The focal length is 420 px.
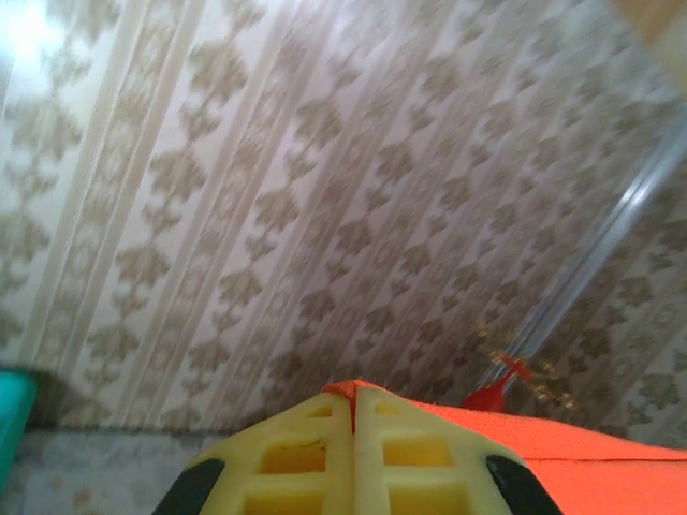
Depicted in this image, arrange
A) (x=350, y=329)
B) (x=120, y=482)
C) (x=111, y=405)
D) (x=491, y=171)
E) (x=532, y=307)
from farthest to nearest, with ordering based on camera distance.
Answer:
(x=532, y=307) > (x=350, y=329) > (x=491, y=171) > (x=111, y=405) > (x=120, y=482)

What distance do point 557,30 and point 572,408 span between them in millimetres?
739

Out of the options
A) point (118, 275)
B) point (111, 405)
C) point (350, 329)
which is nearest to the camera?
point (118, 275)

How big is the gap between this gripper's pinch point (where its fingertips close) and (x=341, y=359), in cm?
72.6

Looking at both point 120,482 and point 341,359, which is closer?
point 120,482

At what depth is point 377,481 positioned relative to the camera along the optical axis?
0.058 metres

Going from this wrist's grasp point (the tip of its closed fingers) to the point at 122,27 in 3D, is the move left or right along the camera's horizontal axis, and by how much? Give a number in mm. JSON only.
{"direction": "left", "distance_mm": 233}

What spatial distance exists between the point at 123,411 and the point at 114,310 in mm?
192

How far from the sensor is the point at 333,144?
0.583 m

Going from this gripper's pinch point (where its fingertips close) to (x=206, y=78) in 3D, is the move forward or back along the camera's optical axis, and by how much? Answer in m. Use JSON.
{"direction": "forward", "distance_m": 0.387}

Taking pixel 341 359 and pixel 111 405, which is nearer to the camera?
pixel 111 405

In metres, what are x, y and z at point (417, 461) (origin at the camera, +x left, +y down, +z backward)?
(-0.012, 0.036, -0.073)

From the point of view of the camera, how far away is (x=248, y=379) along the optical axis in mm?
728

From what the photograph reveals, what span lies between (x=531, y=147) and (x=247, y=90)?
502 millimetres

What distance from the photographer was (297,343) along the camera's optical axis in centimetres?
73.7

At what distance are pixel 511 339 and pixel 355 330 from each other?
1.458 feet

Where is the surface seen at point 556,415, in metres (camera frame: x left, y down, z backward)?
(-0.462, 0.348, -0.915)

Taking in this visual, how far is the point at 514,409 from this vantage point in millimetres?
996

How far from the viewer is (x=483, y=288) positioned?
868mm

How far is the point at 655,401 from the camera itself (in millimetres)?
779

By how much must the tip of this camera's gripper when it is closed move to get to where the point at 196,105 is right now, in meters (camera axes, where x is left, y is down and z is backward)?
(0.179, -0.215, -0.398)

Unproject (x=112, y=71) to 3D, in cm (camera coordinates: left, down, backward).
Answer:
(25.1, -20.0, -44.2)

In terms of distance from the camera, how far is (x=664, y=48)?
73.2 cm

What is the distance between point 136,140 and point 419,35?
1.261ft

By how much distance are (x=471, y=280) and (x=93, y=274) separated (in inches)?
25.75

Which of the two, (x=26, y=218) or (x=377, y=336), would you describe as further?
(x=377, y=336)

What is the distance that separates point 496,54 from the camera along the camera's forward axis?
616 millimetres
